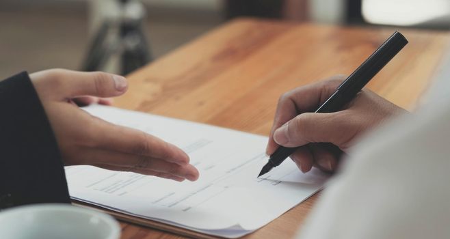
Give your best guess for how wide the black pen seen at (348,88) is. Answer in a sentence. The real width of the black pen seen at (348,88) is roughly 1.2cm.
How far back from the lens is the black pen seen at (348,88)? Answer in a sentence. The camera is separated from the black pen seen at (348,88) by 72.9cm.
